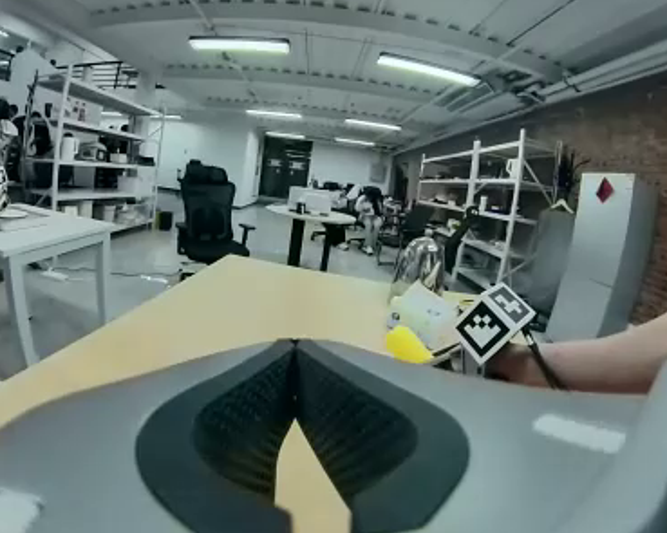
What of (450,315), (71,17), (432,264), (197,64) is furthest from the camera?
(197,64)

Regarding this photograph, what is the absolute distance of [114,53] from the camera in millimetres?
2197

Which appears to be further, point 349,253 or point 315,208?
point 349,253

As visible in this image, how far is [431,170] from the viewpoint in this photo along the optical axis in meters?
4.91

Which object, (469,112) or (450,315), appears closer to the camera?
(450,315)

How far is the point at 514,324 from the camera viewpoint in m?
0.32

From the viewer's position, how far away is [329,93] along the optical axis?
165.43 inches

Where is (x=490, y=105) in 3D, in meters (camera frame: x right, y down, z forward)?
(2.535, -2.343, 3.544)

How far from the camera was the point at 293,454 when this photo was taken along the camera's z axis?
0.32 m

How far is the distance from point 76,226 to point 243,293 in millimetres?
888

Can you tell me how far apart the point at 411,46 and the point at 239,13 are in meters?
1.99

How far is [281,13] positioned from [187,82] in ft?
9.75

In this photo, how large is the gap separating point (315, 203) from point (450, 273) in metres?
2.54

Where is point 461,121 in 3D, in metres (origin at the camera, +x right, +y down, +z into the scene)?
(2.488, -2.572, 4.485)

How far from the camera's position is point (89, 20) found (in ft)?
5.08

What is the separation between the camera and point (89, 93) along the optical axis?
1.85 m

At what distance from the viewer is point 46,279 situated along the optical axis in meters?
1.62

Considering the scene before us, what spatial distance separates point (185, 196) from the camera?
2.07 meters

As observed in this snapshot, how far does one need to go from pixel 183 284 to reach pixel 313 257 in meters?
3.28

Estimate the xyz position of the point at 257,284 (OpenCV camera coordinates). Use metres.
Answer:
(-0.228, 0.059, 0.811)

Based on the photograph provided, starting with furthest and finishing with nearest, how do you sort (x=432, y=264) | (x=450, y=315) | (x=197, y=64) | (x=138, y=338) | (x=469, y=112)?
(x=469, y=112) > (x=197, y=64) > (x=432, y=264) > (x=450, y=315) > (x=138, y=338)

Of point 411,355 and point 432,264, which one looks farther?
point 432,264

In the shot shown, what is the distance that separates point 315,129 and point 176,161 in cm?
283.7
